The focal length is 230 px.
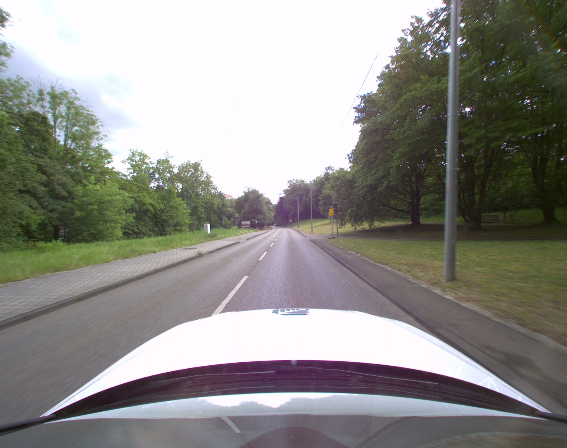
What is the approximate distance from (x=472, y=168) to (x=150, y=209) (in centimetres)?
3893

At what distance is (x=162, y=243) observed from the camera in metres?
15.4

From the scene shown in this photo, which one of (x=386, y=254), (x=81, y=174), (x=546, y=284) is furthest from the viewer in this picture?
(x=81, y=174)

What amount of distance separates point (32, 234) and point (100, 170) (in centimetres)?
982

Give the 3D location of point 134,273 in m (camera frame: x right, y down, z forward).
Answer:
(-4.80, 1.59, 7.39)

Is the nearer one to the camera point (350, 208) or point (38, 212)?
point (38, 212)

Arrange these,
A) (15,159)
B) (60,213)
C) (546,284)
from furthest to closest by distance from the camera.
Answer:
(60,213)
(15,159)
(546,284)

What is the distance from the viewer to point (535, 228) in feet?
40.5

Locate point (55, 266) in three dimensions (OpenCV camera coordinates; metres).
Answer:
(-7.74, 1.42, 7.85)

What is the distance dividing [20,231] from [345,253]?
21.9 m

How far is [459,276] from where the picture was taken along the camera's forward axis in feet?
16.2

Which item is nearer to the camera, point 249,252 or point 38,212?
point 249,252

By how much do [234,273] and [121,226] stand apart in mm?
22328

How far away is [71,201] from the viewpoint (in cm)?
2402

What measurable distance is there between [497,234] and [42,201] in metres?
33.6

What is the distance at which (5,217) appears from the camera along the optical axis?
15283mm

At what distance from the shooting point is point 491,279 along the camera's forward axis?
451 centimetres

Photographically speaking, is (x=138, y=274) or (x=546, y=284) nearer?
(x=546, y=284)

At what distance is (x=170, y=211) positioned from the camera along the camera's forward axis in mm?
42502

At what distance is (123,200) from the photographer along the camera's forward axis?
2412 centimetres

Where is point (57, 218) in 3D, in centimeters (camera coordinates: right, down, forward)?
(-2037, -46, 2082)

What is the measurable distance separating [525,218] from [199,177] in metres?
56.9

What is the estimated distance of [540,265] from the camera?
493 cm
